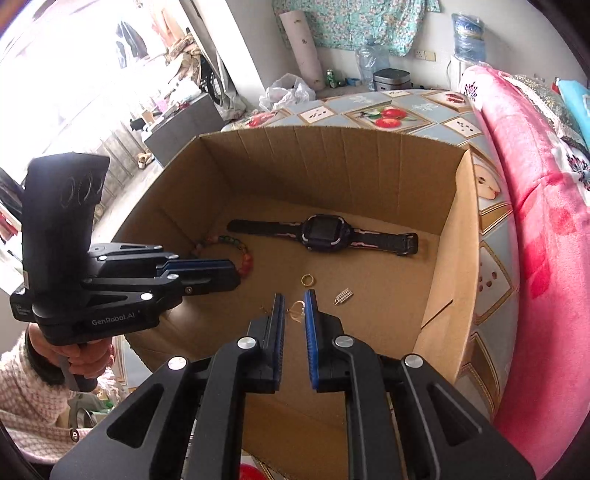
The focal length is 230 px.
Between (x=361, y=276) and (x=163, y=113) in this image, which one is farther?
(x=163, y=113)

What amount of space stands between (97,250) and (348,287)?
0.757 ft

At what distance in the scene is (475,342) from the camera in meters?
0.14

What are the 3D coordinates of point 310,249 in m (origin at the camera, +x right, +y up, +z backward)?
(0.019, -0.006, -0.238)

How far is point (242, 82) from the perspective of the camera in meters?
1.47

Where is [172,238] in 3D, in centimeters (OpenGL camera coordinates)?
(-15.0, 0.7, -25.4)

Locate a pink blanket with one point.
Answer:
(545, 221)

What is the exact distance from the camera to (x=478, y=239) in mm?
84

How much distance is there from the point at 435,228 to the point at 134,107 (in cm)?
276.0

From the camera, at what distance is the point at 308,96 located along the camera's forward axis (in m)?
1.40

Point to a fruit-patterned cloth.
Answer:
(379, 114)

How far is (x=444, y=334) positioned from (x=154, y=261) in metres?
0.20

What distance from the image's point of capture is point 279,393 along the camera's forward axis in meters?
0.17

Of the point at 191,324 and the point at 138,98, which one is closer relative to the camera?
the point at 191,324

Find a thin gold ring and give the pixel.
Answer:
[295, 309]

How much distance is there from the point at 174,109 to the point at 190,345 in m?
1.60

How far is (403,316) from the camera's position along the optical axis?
0.580 feet

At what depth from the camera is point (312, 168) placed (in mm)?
220

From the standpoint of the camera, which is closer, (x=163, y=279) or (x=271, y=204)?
(x=163, y=279)

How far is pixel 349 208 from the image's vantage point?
24.4 cm

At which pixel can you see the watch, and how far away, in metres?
(325, 232), 0.231 metres
